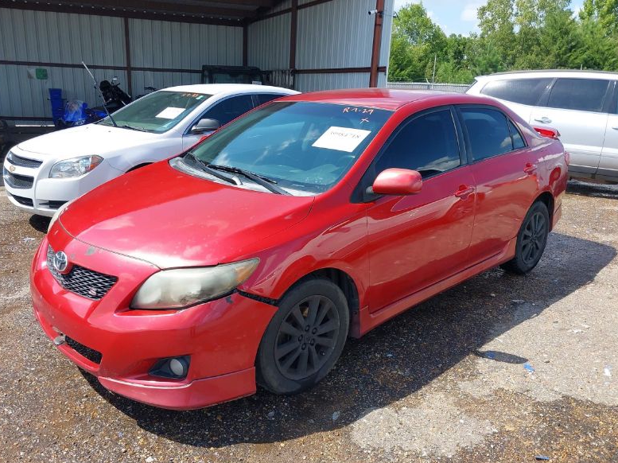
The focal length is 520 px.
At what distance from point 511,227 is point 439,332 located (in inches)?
47.4

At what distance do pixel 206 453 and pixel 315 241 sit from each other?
117 centimetres

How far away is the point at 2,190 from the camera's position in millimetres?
7785

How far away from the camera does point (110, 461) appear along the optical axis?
2.41m

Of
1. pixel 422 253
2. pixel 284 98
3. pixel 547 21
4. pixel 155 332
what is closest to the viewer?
pixel 155 332

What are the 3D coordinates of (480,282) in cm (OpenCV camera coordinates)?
(156, 46, 481)

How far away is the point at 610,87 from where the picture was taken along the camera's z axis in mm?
8139

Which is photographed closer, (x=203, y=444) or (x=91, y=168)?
(x=203, y=444)

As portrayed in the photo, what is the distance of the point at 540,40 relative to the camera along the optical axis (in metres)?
56.5

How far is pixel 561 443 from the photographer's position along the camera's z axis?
2.67m

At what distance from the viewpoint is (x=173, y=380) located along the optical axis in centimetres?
243

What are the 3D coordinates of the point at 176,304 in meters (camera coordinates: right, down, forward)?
(-0.60, 0.33, 2.37)

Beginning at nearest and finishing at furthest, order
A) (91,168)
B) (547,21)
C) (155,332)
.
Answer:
(155,332) < (91,168) < (547,21)

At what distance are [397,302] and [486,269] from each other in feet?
3.91

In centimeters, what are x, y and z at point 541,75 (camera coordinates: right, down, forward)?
(379, -254, 864)

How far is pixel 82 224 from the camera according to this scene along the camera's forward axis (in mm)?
2849

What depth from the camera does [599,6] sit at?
67819mm

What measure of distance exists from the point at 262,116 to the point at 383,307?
5.73 feet

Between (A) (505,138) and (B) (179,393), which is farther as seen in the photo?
(A) (505,138)

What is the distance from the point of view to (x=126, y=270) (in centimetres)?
244

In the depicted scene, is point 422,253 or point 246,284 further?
point 422,253

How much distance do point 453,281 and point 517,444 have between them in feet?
4.56

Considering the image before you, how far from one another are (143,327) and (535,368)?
2.47 meters
